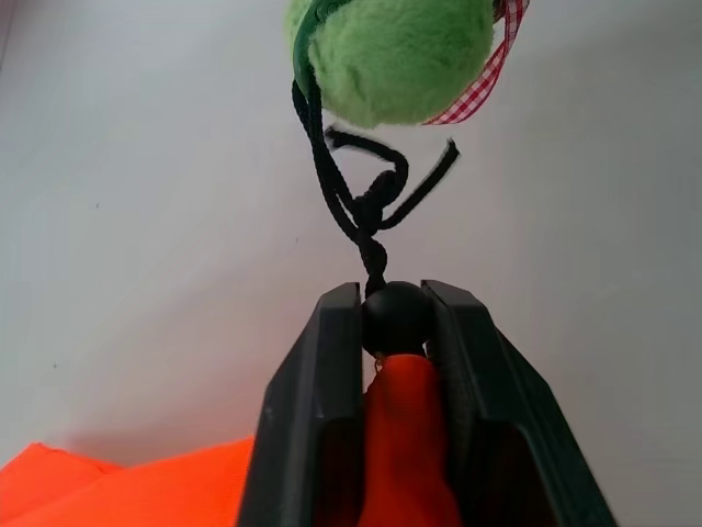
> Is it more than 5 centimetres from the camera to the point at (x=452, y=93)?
yes
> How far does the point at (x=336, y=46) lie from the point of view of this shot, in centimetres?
about 8.5 centimetres
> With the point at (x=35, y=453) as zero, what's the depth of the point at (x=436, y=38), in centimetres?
about -7.5 centimetres
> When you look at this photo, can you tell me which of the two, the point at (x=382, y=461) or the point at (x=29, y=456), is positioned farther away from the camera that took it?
the point at (x=29, y=456)
